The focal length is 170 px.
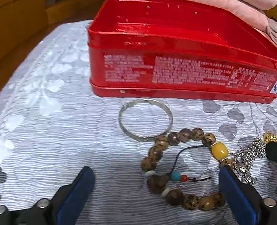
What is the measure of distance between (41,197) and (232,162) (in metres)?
0.152

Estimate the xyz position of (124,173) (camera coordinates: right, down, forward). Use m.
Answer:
(-0.011, 0.044, 0.120)

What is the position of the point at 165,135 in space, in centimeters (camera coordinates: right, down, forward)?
(2.3, 2.0, 14.2)

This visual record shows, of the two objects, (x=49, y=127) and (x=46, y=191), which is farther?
(x=49, y=127)

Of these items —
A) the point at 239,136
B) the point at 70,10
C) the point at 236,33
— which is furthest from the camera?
the point at 70,10

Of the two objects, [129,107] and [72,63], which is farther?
[72,63]

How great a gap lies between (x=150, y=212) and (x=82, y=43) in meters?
0.248

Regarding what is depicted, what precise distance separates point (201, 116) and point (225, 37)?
0.847 ft

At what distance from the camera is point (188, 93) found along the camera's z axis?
17.1 centimetres

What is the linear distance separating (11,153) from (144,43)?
147 mm

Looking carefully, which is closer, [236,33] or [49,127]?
[49,127]

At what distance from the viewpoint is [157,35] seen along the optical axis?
0.407ft

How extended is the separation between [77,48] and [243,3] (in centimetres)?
89.1

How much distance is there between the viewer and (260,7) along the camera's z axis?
0.623 m

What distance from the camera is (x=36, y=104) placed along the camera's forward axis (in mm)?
157

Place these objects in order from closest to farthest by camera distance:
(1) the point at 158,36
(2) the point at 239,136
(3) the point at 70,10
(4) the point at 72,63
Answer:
(1) the point at 158,36 → (2) the point at 239,136 → (4) the point at 72,63 → (3) the point at 70,10

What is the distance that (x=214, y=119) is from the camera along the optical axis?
6.34 inches

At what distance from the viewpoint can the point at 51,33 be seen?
0.282 meters

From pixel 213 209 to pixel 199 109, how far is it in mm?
100

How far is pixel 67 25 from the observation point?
1.018 ft

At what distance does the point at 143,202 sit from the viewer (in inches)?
4.14

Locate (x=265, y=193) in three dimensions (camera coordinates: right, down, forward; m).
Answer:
(0.109, 0.070, 0.108)

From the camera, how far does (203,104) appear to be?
17.4 centimetres
